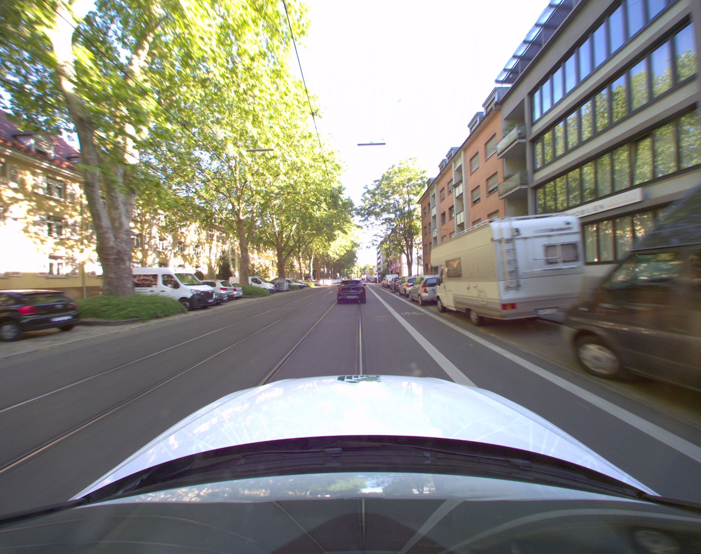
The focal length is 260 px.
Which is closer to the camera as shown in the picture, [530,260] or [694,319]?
[694,319]

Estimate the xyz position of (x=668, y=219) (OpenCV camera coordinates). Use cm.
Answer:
(363, -64, 304)

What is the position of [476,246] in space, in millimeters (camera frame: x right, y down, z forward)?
(3382, -789, 7305)

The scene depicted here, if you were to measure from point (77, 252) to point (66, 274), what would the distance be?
1886mm

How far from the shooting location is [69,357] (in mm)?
5795

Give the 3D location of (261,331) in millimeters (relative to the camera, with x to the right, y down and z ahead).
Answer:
(-2811, 1653, 7834)

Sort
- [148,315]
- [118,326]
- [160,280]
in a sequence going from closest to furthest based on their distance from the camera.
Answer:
[118,326], [148,315], [160,280]

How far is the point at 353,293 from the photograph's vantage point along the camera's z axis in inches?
572

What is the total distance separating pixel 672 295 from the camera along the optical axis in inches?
115

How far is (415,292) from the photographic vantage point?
1532 centimetres

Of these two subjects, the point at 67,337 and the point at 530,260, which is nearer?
the point at 530,260

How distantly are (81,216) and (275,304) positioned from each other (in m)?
19.7

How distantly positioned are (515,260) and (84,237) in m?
30.6

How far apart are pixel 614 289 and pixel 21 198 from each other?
99.3 feet

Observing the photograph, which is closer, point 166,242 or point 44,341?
point 44,341

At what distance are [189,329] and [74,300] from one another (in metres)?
4.22

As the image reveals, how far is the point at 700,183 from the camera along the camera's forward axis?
2803mm

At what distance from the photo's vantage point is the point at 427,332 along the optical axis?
722 cm

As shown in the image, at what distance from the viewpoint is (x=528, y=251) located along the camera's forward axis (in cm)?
652

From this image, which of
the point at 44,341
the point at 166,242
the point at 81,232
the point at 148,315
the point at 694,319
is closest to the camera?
the point at 694,319

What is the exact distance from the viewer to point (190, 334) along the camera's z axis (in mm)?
7676

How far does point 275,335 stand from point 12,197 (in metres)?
24.0

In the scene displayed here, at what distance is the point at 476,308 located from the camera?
769 centimetres
